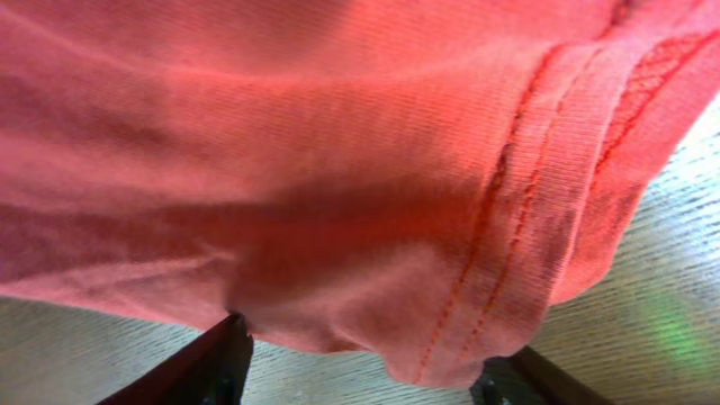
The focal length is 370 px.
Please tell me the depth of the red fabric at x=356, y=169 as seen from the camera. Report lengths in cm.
7.3

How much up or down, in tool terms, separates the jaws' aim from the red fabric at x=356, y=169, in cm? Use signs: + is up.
4.7

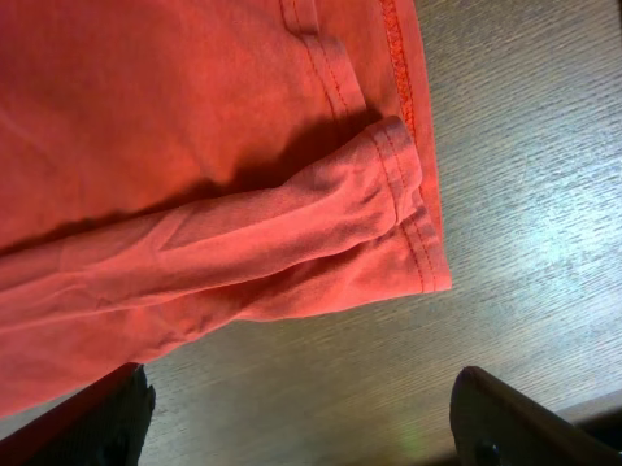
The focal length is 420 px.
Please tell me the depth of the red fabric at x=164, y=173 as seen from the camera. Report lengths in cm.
21.4

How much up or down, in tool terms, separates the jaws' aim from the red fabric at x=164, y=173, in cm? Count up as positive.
1.0

